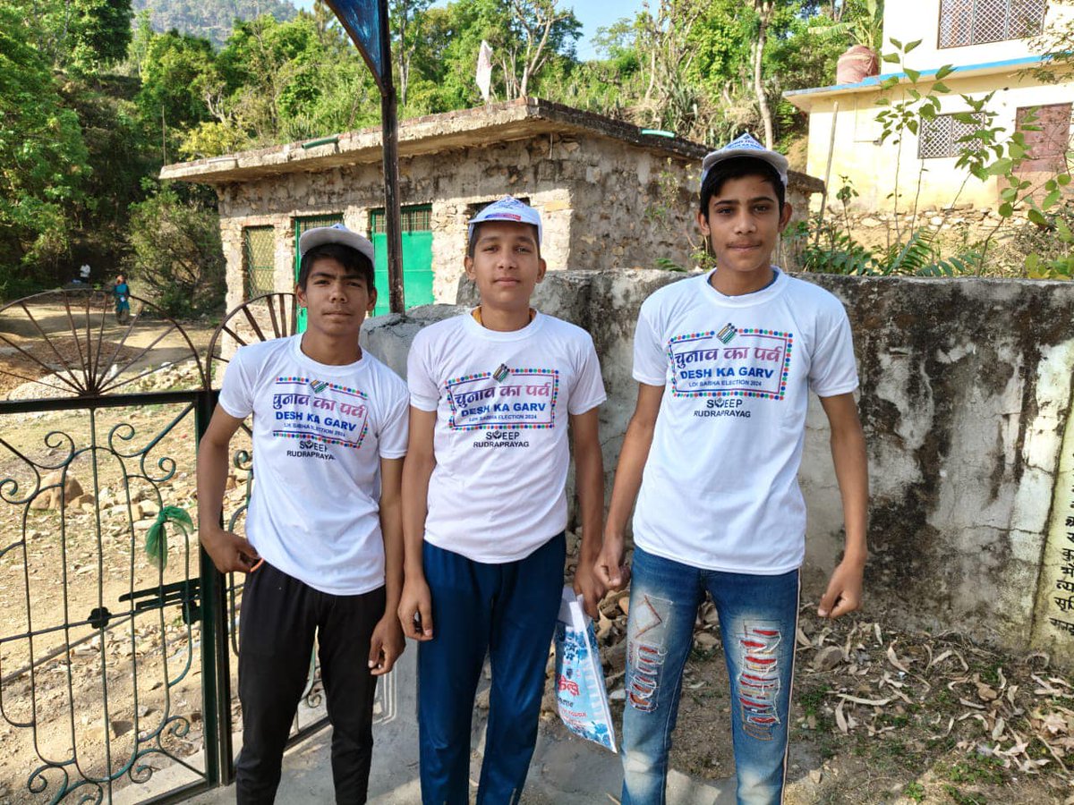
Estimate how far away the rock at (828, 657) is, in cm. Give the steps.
Edge pixels: (811, 665), (845, 653)
Real size: about 13.4 cm
Size in pixels = sqrt((845 - 811)^2 + (665 - 653)^2) = 36 px
Focal length: about 730 px
Depth = focal length * real size / size in pixels = 730 * 13.4 / 36 = 271.7 cm
